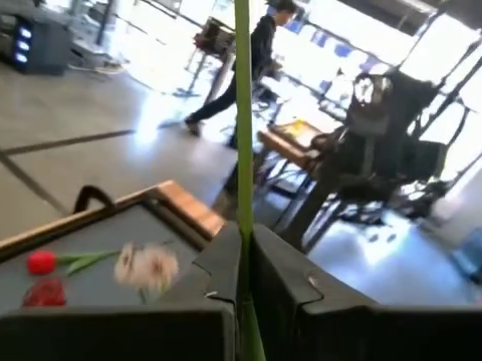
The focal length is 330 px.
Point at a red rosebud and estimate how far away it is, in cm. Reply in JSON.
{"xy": [41, 263], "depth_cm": 56.8}
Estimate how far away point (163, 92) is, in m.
4.41
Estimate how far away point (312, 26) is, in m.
4.13
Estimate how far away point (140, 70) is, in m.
4.49
